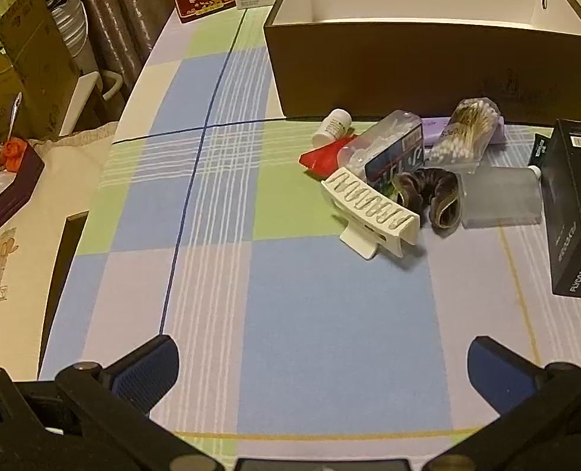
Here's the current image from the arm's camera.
From the camera's point of view, is the point at (x=63, y=267) or the point at (x=58, y=210) farther away? Answer: The point at (x=58, y=210)
Report the depth value at the point at (x=150, y=14). Answer: 156.9 centimeters
Compared with the point at (x=545, y=458), is the point at (x=350, y=169) farther from the camera? Reply YES or NO. Answer: YES
Camera distance of the point at (x=244, y=10)? Answer: 69.1 centimeters
Estimate the distance between the camera and the point at (x=385, y=382). Answer: 29.3 centimeters
In three-dimensional space, how far apart are the point at (x=58, y=210) and the point at (x=63, y=267)? Answer: 32.1 centimeters
How long would a straight line from the point at (x=385, y=382) to the point at (x=545, y=458) be? Answer: 25.0 centimeters
